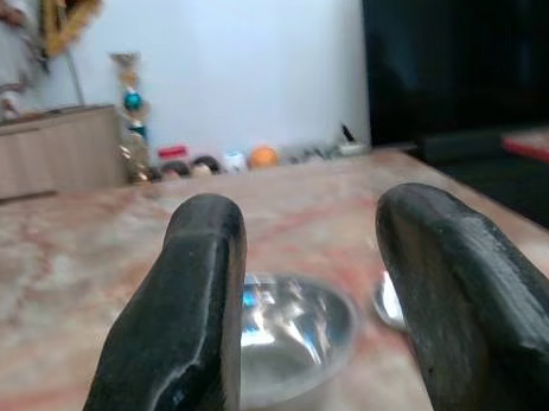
Which object lies further away from the lens, the spot at pixel [393, 274] or the bowl near [289, 332]?
Answer: bowl near [289, 332]
Checking: how far is the spot at pixel [321, 251] from my camera right now? I need it in inches.
Answer: 20
Which is farther from the spot the photo was taken from, the spot at pixel [307, 249] or the spot at pixel [308, 329]?
Answer: spot at pixel [307, 249]
Depth estimate for the spot at pixel [339, 267], please. I need it in inches.
Answer: 18
From the bowl near [289, 332], how far is the spot at pixel [307, 249]? I need it in inches.
Answer: 9
The spot at pixel [385, 326] — depth? I need it in inches.
Answer: 13
Estimate the distance from the camera to the spot at pixel [446, 280]. I need it in inches.
Answer: 3
